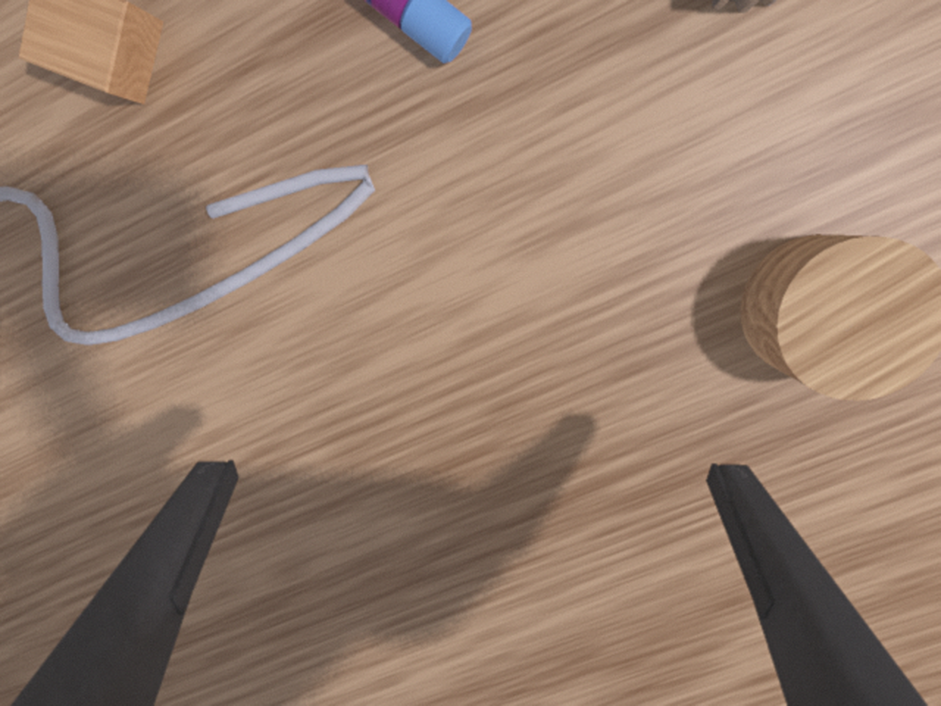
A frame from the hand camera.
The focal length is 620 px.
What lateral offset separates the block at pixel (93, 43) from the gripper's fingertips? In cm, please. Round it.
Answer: It's 9 cm left.
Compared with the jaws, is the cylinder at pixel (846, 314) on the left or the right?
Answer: The answer is right.
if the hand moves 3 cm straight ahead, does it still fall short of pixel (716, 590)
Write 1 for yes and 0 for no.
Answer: 0
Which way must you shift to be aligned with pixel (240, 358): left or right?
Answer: Left, judging by the image.
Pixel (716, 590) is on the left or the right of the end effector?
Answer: Going by the photo, right.
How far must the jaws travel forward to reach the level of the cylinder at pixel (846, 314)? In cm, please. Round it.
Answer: 3 cm from the fingertips.
